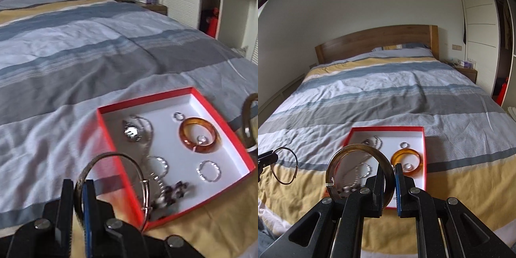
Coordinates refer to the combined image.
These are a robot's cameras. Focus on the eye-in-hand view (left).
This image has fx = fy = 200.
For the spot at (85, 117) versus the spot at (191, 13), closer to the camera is the spot at (85, 117).
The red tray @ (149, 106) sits 37.4 centimeters from the camera.
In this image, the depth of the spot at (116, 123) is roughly 35.4 centimeters.
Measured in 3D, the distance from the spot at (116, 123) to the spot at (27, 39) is 58.2 centimeters.
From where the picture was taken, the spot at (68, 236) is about 6.9 centimeters away.
